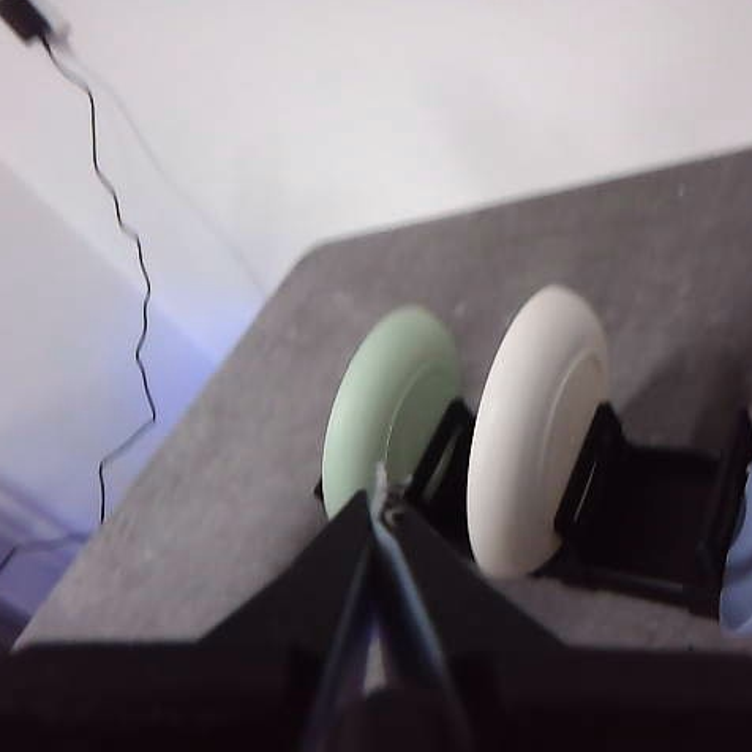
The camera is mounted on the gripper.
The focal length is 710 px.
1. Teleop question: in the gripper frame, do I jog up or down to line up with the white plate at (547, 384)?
down
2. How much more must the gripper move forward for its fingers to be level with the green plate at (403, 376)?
14.6 inches
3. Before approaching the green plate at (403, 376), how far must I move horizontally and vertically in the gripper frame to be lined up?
right 0.7 inches, down 4.8 inches
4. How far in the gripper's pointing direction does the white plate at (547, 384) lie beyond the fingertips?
10.4 inches
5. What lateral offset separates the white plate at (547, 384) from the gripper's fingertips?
right 3.9 inches
